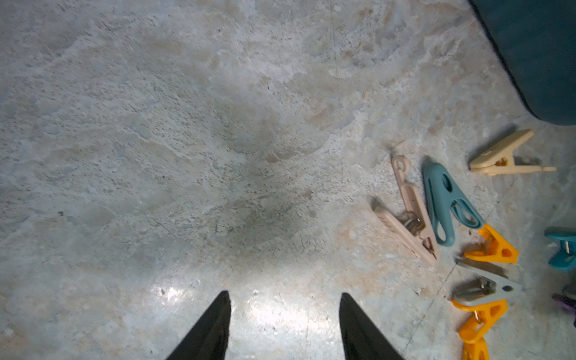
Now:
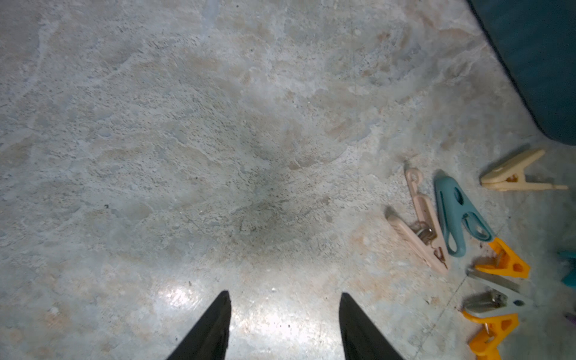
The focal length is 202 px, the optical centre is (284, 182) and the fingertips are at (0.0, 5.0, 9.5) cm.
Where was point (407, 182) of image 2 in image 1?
[394, 171]
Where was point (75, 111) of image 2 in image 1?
[13, 106]
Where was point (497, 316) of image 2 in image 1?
[487, 303]
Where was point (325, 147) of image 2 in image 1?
[306, 136]
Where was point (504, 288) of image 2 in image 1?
[493, 274]
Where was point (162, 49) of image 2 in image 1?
[114, 30]
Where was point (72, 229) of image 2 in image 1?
[22, 242]
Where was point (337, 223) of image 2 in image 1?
[321, 218]
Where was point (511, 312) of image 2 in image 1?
[500, 298]
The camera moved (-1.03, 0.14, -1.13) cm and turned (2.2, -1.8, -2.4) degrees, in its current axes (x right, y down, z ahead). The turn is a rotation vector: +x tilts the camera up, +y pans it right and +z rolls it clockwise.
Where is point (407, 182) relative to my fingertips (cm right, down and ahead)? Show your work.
Match in image 1: (394, 171)
Lens distortion: small
With the camera's turn undone = (394, 171) rotated by (-2.2, 1.8, 2.4) degrees = (402, 183)
Parallax in x = 402 - 407 = -5 px, too small to triangulate
Depth: about 16.2 cm
Right of the camera = (x - centre x) * depth / focal length = (407 - 284) * 16.2 / 202 = 9.9 cm
Down from the camera = (y - centre y) * depth / focal length = (182 - 182) * 16.2 / 202 = 0.0 cm
Offset = (right, down, depth) - fingertips = (9.9, 0.0, 16.2) - (0.0, 5.0, 9.5) = (9.9, -5.0, 6.7) cm
Between the fingers? no
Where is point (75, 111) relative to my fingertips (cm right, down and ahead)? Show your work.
Match in image 1: (13, 106)
Lens distortion: small
With the camera's turn undone = (13, 106) rotated by (-2.2, 1.8, 2.4) degrees = (37, 107)
Parallax in x = 37 - 75 = -38 px
Pixels from centre = 37 - 284 = -247 px
Depth = (focal length * move right - pixels from centre * move ahead) / parallax = (202 * (-1.03) - (-247) * (-1.13)) / (-38) = (-208.06 - 279.11) / (-38) = -487.17 / (-38) = 12.8 cm
Right of the camera: about -13.3 cm
Down from the camera: about -4.2 cm
Offset = (right, down, depth) - fingertips = (-13.3, -4.2, 12.8) - (0.0, 5.0, 9.5) = (-13.3, -9.2, 3.3) cm
Between the fingers? no
